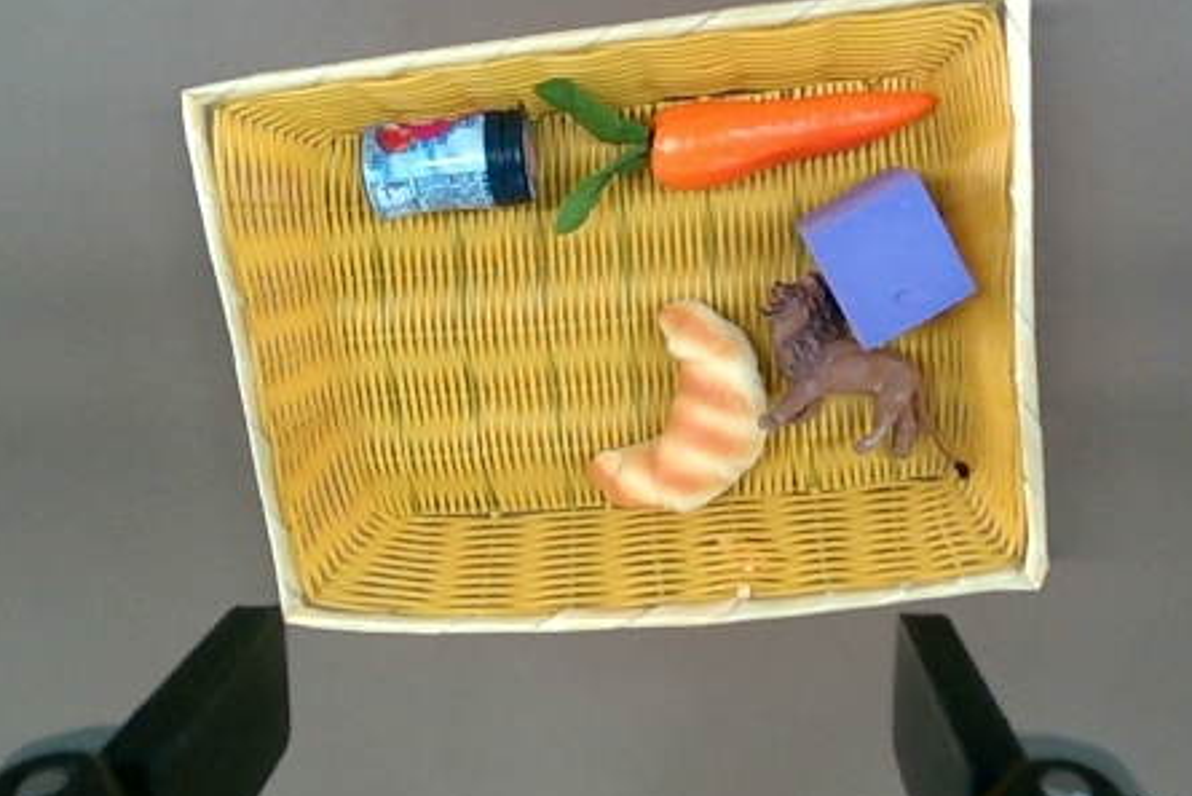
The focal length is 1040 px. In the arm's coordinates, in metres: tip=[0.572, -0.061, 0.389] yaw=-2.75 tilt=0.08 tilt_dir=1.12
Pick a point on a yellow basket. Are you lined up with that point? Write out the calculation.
Yellow basket: at (609, 41)
Spot straight below the gripper: (689, 246)
Offset right in the image ≈ -0.033 m
Offset up in the image ≈ 0.103 m
Image right, in the arm's axes = (cos(yaw), sin(yaw)) = (cos(-2.75), sin(-2.75)) = (-0.924, -0.382)
Image up, in the arm's axes = (-sin(yaw), cos(yaw)) = (0.382, -0.924)
Move = offset right × image right + offset up × image up = -0.033 × (-0.924, -0.382) + 0.103 × (0.382, -0.924) = (0.070, -0.083) m
Goal = tip + move = (0.572, -0.061) + (0.070, -0.083) = (0.642, -0.144) m
Distance to move = √(0.070² + (-0.083)²) = 0.109 m
Lined up (within 0.02 m)? 0.109 ≥ 0.02, so no
